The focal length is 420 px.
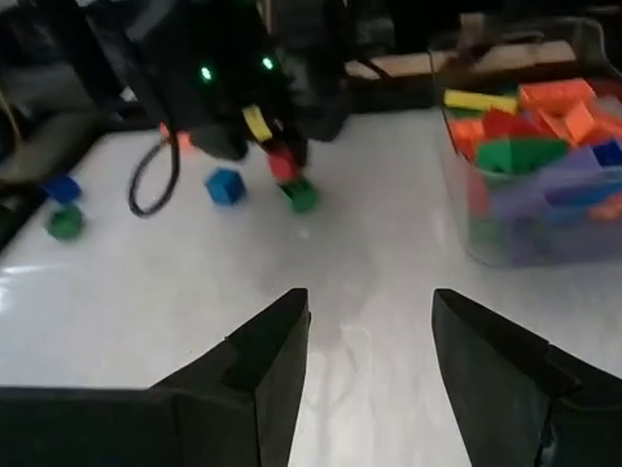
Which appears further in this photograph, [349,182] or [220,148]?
[349,182]

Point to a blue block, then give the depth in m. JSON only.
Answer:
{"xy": [223, 184], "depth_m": 0.463}

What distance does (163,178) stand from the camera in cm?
55.1

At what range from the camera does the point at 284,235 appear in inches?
17.13

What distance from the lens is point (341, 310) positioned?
35.7 cm

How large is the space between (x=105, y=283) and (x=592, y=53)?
0.56 metres

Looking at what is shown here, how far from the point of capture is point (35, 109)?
3.11m

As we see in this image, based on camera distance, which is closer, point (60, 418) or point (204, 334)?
point (60, 418)

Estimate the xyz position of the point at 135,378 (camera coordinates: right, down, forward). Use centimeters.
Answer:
(-14.5, 12.0, 34.7)

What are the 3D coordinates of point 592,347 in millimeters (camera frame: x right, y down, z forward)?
(204, 82, 296)

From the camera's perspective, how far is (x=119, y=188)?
55.1cm

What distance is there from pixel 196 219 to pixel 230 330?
6.40 inches

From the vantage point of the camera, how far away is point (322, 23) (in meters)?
0.48

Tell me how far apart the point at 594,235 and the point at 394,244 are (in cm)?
16.2

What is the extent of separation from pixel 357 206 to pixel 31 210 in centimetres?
41.8

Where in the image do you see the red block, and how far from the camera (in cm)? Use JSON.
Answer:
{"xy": [280, 161], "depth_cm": 42.8}

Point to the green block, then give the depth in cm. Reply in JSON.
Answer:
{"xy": [301, 195], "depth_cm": 44.3}

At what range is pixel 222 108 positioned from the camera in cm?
31.2

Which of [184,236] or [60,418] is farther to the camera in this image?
[184,236]

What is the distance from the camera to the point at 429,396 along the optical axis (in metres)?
0.29
